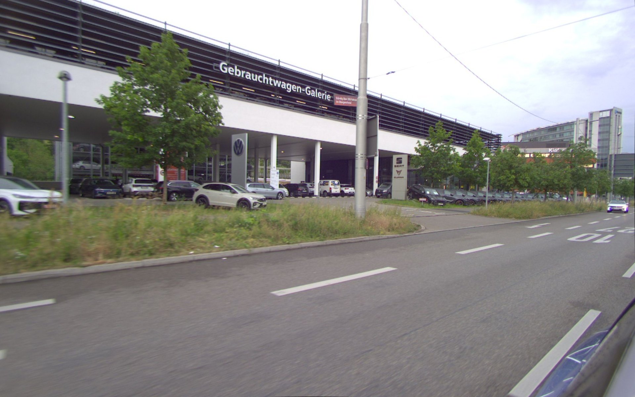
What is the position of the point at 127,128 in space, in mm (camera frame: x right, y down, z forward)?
(-8790, -3005, 15539)

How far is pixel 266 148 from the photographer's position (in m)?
46.2

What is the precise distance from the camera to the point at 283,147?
45056mm

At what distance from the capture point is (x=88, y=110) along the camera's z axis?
23616 millimetres

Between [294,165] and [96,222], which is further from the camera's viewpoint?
[294,165]

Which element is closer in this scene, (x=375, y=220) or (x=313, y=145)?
(x=375, y=220)

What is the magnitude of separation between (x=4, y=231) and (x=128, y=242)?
87.7 inches

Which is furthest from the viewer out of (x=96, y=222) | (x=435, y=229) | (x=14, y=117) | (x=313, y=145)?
(x=313, y=145)

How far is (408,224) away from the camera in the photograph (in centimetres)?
1407

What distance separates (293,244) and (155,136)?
34.4 feet

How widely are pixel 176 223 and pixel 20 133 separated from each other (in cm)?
4039

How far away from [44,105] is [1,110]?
488cm

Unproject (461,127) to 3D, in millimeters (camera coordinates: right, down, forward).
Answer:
(27413, -11987, 60757)

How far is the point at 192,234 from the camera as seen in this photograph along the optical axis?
885 centimetres

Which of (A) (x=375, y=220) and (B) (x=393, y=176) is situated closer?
(A) (x=375, y=220)

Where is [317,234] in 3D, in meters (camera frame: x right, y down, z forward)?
(0.12, 1.22, 10.53)

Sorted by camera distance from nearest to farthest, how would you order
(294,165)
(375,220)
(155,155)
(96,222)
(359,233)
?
1. (96,222)
2. (359,233)
3. (375,220)
4. (155,155)
5. (294,165)

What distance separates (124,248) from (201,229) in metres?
2.87

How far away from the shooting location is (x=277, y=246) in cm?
903

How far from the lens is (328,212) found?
1286 centimetres

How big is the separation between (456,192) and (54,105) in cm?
3429

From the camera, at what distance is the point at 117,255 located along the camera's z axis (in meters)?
6.98

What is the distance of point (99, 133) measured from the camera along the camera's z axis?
34966 millimetres
